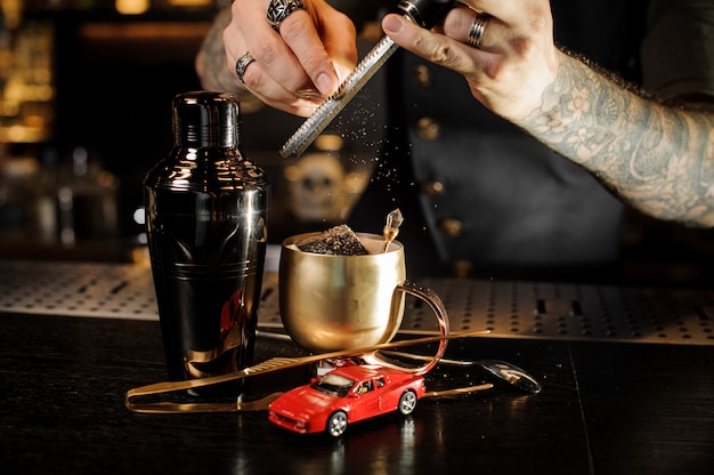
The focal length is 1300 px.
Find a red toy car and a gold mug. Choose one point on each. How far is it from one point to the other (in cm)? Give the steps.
Red toy car: at (347, 399), depth ≈ 92.3 cm
Gold mug: at (349, 297), depth ≈ 98.1 cm
Offset in the image plane ≈ 6.9 cm
Depth offset = 98.1 - 92.3 = 5.8 cm
Distance = sqrt(offset in the image plane^2 + depth offset^2) = sqrt(6.9^2 + 5.8^2) = 9.0 cm
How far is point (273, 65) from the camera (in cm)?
117.5
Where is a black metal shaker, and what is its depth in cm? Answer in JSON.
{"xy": [208, 240], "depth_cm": 95.9}
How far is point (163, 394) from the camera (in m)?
0.994
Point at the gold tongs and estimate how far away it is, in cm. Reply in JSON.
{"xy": [261, 371], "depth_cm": 98.7}
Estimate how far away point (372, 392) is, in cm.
93.7
